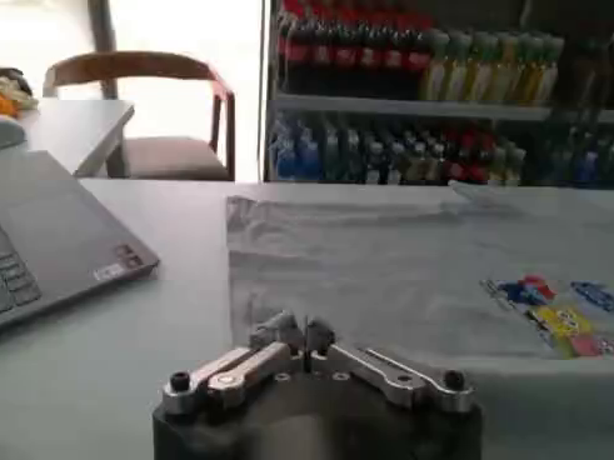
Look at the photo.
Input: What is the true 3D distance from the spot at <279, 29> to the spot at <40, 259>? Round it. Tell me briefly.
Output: Roughly 107 centimetres.
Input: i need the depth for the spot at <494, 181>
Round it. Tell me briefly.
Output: The spot at <494, 181> sits about 148 centimetres away.
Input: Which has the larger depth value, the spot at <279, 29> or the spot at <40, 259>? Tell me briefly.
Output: The spot at <279, 29> is farther.
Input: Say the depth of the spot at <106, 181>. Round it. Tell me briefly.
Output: Its depth is about 54 centimetres.
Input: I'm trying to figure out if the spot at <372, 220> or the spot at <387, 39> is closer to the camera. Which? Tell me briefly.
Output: It looks like the spot at <372, 220> is nearer.
